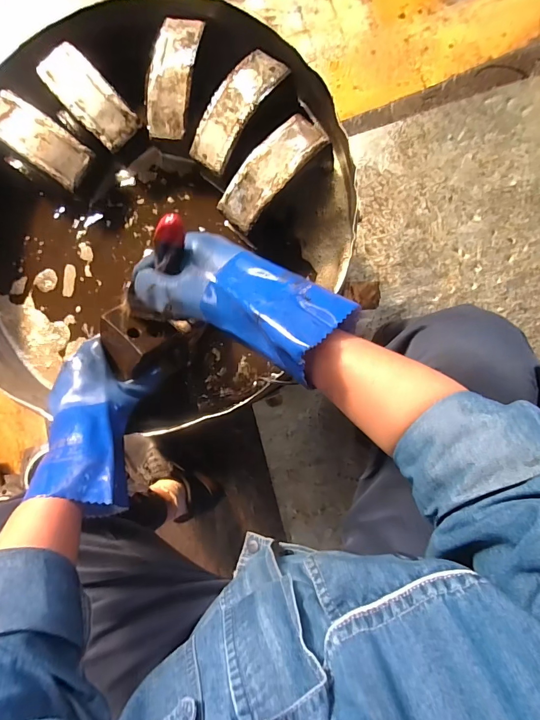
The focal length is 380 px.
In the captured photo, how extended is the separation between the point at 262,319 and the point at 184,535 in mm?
763

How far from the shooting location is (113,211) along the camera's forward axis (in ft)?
1.942

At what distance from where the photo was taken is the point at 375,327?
838 millimetres

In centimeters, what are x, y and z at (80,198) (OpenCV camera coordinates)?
(-29.6, -25.2, 59.4)

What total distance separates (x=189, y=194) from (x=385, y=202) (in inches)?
18.91

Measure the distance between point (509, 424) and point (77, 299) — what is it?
59.7 centimetres

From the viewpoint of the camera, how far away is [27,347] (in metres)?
0.601

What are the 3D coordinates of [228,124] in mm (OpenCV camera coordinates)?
(-55, -309, 498)

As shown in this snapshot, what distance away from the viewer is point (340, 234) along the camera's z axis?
554mm

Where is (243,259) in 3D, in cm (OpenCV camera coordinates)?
(-2.4, -9.0, 34.1)

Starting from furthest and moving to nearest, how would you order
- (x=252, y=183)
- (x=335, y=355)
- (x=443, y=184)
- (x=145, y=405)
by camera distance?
(x=443, y=184) > (x=145, y=405) > (x=252, y=183) > (x=335, y=355)

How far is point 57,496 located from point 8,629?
0.124 metres

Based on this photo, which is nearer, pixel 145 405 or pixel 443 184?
pixel 145 405

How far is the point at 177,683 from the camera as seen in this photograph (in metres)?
0.267

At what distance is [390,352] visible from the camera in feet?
1.060

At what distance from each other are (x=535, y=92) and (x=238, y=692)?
1.151 meters

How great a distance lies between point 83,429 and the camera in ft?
1.377

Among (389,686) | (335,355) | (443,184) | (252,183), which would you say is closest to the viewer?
(389,686)

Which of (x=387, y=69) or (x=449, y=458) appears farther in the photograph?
(x=387, y=69)

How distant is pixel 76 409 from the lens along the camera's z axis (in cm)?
43.8

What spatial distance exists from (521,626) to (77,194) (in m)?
0.699

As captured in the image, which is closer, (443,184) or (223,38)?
(223,38)

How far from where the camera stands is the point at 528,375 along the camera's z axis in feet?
1.075
